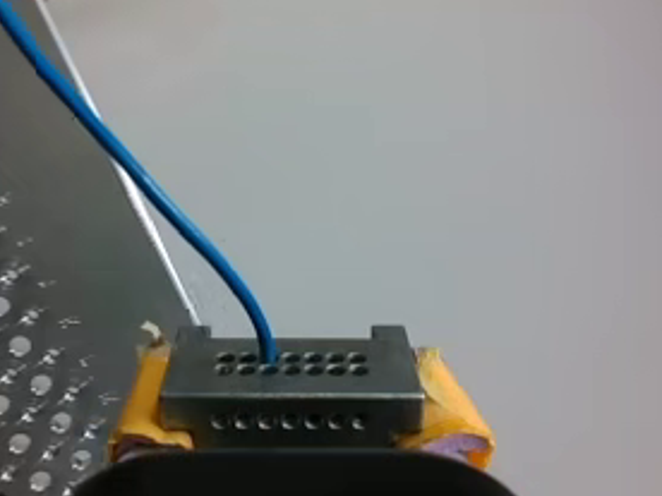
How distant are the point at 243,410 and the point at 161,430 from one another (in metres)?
0.013

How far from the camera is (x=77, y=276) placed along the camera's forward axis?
0.314 metres

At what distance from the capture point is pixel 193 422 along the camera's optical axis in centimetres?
11.0

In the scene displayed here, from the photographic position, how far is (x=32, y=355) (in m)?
0.312

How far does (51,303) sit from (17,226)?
0.120 feet

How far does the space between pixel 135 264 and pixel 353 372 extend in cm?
22.4

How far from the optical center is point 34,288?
1.017 ft

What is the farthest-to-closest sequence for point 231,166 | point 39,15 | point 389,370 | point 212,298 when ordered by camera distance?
point 231,166 > point 212,298 > point 39,15 > point 389,370

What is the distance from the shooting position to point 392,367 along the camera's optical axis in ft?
0.386

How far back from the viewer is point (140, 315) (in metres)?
0.323

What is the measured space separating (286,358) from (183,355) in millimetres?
17

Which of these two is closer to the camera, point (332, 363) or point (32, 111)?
point (332, 363)

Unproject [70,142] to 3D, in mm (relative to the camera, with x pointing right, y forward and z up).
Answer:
(-113, 309, 46)

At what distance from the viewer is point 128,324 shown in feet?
1.056

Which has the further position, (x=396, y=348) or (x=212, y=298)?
(x=212, y=298)

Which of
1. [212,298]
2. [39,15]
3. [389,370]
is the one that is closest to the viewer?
[389,370]

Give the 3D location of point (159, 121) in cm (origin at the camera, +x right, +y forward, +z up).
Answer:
(-9.4, 39.2, 7.0)

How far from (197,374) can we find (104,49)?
0.309 m

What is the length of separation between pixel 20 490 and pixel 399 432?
0.868 ft

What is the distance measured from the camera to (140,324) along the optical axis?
32.4 cm

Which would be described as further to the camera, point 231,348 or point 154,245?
point 154,245

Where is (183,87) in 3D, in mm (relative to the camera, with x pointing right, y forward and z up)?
(-81, 395, 88)

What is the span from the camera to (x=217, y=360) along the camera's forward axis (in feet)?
0.386
